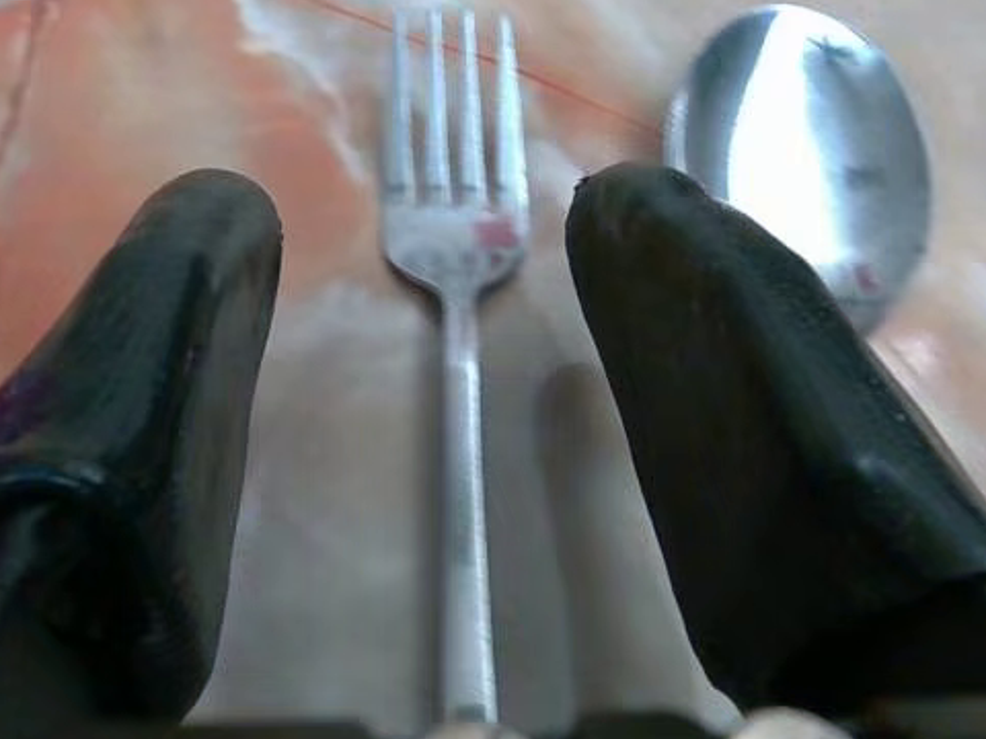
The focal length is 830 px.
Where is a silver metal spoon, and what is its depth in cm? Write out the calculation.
Location: (804, 146)
Opposite edges: (705, 48), (927, 240)
Apparent span = √((927 − 705)² + (240 − 48)²) = 294 px
Real span ≈ 4.3 cm
Depth = focal length × real span / apparent span = 830 × 4.3 / 294 = 12.1 cm
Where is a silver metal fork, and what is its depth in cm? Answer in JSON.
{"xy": [457, 382], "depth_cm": 11.2}
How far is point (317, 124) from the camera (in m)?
0.147
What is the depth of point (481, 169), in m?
0.137
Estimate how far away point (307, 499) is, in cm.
10.4
